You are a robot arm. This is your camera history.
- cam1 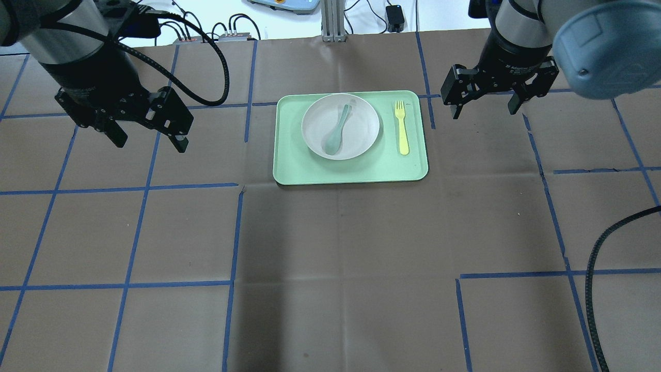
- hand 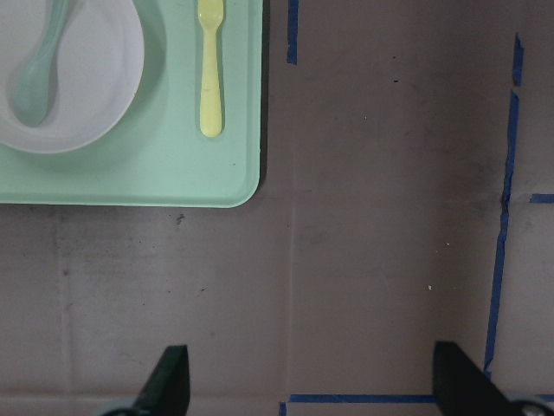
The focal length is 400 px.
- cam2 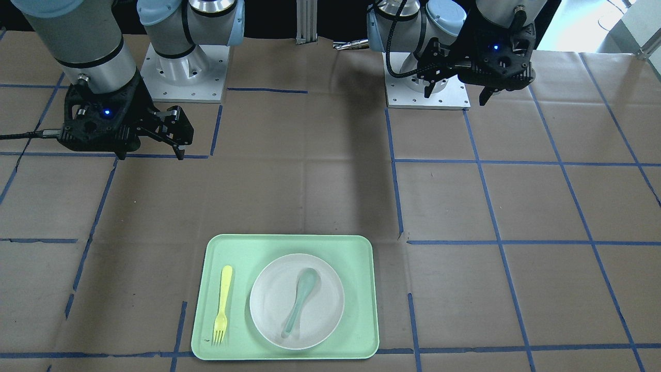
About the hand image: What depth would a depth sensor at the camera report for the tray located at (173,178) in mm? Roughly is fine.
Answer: 425 mm
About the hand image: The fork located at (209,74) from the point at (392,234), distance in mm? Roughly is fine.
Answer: 256 mm
